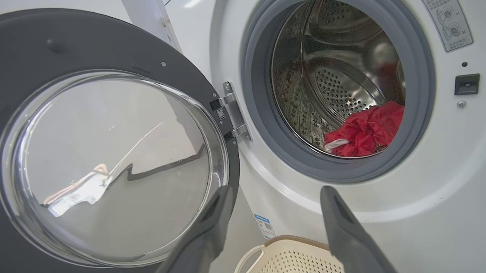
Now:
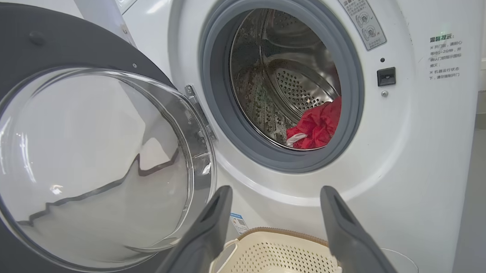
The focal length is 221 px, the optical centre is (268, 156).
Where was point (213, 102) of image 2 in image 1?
[251, 101]
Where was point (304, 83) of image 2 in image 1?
[345, 83]
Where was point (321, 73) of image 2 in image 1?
[367, 74]
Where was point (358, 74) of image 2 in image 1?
[431, 78]
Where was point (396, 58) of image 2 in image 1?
[483, 63]
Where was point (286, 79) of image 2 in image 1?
[326, 79]
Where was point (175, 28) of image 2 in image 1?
[219, 20]
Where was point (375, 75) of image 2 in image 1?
[452, 81]
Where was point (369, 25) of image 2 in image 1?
[453, 21]
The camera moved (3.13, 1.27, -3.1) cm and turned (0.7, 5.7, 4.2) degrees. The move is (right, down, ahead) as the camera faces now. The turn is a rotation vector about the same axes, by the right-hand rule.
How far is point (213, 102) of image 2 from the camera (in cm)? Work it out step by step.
In image 1: (251, 101)
Lens distortion: small
With the camera's turn undone = (251, 101) rotated by (-0.7, -5.7, -4.2) degrees = (225, 105)
Shift in x = 225 - 213 = 12 px
Pixels from centre = 225 - 268 = -43 px
Depth = (focal length * move right - pixels from centre * move ahead) / shift = (221 * 3.13 - (-43) * (-3.1)) / 12 = (691.73 - 133.3) / 12 = 558.43 / 12 = 46.5 cm
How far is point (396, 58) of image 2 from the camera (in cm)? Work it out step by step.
In image 1: (483, 63)
Lens distortion: too large to triangulate
Depth: about 26.0 cm
